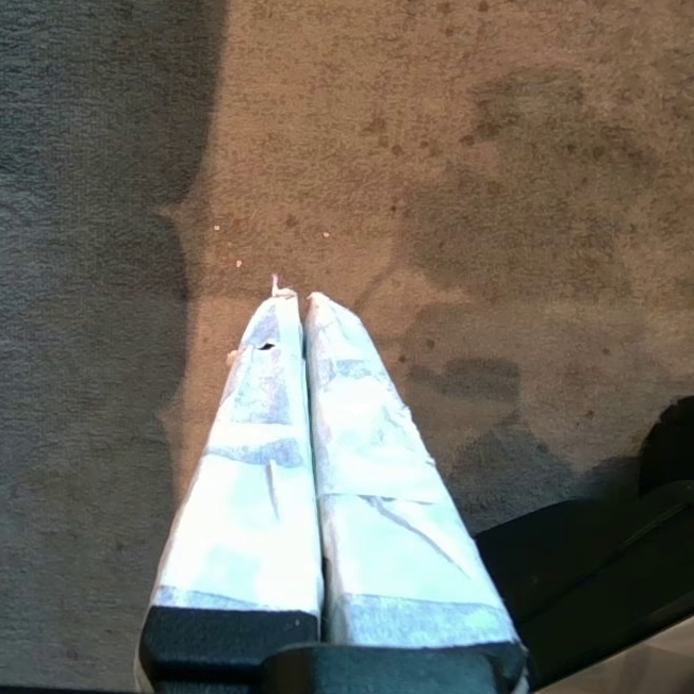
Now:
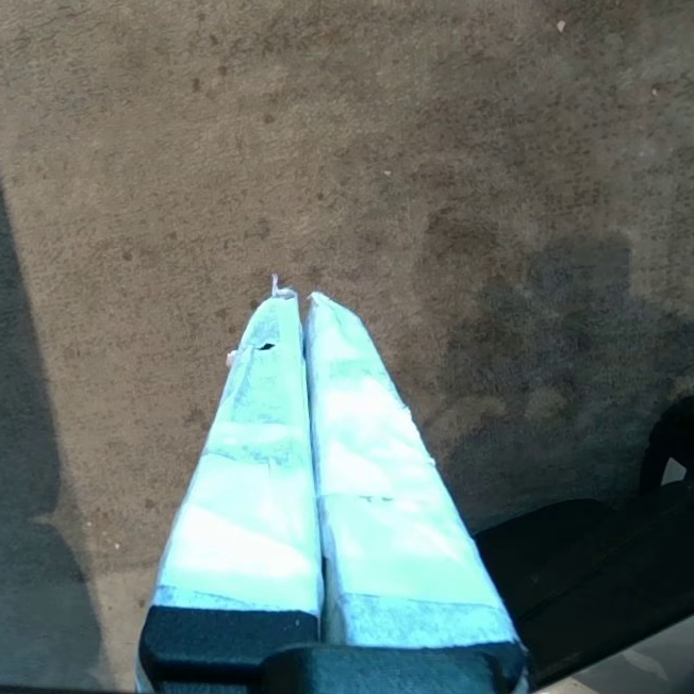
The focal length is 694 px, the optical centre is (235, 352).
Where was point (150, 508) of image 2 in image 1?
[290, 227]
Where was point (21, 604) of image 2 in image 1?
[106, 311]
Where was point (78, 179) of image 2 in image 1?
out of view
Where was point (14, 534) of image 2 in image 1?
[125, 222]
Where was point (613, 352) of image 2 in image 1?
out of view
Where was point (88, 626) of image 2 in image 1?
[174, 356]
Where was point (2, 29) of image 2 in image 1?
out of view
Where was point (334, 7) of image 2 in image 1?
out of view
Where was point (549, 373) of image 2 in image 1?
out of view
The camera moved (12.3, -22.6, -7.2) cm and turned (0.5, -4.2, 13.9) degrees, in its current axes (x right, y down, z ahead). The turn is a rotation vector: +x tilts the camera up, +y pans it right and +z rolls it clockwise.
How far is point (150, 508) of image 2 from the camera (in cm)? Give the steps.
In image 1: (290, 227)
Lens distortion: small
Without the rotation = (290, 227) rotated by (-0.5, 4.2, -13.9) degrees = (310, 217)
Parallax in y = 217 − 508 = -291 px
Pixels from centre = 217 − 352 = -135 px
Depth = (focal length × move down − pixels from centre × move ahead) / parallax = (694 × (-22.6) − (-135) × (-7.2)) / (-291) = (-15684.4 − 972) / (-291) = -16656.4 / (-291) = 57.2 cm
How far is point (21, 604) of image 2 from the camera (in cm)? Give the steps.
In image 1: (106, 311)
Lens distortion: small
Without the rotation = (106, 311) rotated by (-0.5, 4.2, -13.9) degrees = (152, 343)
Parallax in y = 343 − 604 = -261 px
Pixels from centre = 343 − 352 = -9 px
Depth = (focal length × move down − pixels from centre × move ahead) / parallax = (694 × (-22.6) − (-9) × (-7.2)) / (-261) = (-15684.4 − 64.8) / (-261) = -15749.2 / (-261) = 60.3 cm
